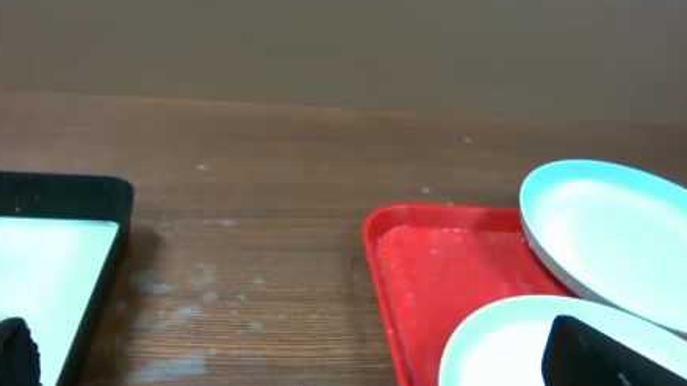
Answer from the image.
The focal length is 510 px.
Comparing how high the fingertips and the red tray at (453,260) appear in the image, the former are lower.
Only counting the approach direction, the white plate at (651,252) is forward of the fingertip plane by 263 millimeters.
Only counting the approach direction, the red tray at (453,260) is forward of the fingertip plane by 243 millimeters.
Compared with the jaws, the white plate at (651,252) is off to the right.
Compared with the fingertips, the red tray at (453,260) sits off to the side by 121 millimeters to the right.
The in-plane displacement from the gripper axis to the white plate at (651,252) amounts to 288 millimeters to the right and 168 millimeters down.
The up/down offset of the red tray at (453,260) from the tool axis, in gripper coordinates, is 161 millimeters down.
